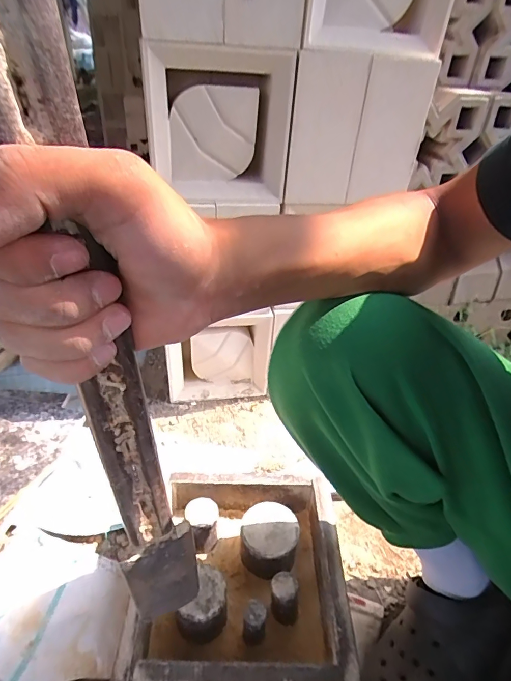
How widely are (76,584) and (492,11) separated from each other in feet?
4.048

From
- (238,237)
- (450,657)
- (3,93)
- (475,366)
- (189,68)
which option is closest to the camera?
(3,93)

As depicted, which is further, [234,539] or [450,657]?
[234,539]

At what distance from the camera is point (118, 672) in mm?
387

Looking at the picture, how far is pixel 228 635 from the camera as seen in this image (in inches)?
18.16

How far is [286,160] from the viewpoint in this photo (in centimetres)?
61.9

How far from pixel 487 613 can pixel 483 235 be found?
1.376ft

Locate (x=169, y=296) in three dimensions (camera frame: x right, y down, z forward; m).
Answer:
(-0.036, -0.018, 0.167)

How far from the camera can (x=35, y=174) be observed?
11.7cm

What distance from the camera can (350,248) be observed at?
0.247m

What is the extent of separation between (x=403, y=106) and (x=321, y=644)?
0.724 metres

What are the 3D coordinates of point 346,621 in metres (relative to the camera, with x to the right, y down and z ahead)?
(0.096, 0.298, 0.428)

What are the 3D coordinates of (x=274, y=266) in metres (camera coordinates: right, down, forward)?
(0.010, -0.038, 0.211)

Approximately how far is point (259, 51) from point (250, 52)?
1.2 cm

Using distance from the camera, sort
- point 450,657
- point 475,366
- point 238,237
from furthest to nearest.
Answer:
point 450,657, point 475,366, point 238,237

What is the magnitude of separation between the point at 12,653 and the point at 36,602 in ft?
0.176

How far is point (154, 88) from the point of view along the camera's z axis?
21.91 inches

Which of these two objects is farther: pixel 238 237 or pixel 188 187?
pixel 188 187

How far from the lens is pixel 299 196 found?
64.6 centimetres

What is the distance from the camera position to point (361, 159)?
24.94 inches

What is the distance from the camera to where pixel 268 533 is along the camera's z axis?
503 mm

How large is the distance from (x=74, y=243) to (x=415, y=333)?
216 millimetres

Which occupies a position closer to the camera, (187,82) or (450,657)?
(450,657)
